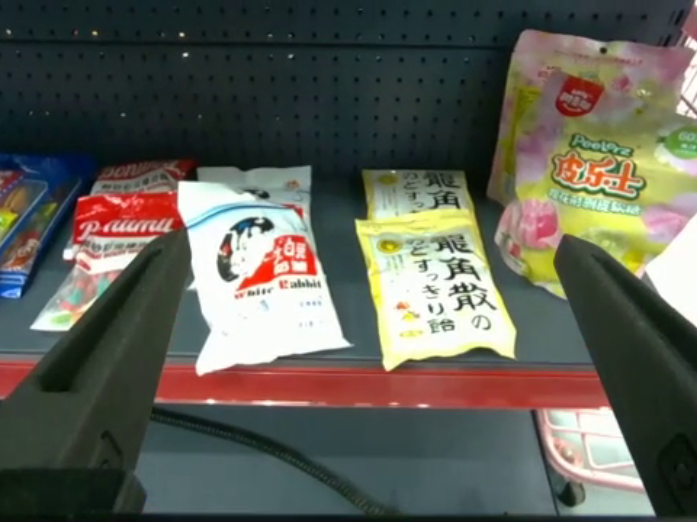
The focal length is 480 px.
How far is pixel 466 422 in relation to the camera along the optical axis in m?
0.74

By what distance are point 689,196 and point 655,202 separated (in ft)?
0.07

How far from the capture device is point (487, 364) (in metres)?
0.40

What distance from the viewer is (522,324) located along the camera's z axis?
44.5 centimetres

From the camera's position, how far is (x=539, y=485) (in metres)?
0.69

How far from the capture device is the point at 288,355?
0.40 m

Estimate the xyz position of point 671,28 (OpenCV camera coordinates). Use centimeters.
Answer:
(30.8, -22.3, 46.8)

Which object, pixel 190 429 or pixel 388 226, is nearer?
pixel 388 226

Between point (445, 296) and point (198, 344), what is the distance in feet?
0.73

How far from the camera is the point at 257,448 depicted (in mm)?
695

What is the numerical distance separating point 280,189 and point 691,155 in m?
0.38

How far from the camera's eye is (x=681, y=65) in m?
0.45

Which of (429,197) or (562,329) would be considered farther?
(429,197)

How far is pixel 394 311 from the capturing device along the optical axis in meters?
0.43

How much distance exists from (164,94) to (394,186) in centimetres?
27.3

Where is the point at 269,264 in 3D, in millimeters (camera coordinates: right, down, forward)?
(-70, 4, 425)

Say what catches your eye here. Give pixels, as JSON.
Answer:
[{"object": "thin black cable", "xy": [257, 441]}]

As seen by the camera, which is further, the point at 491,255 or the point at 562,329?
the point at 491,255
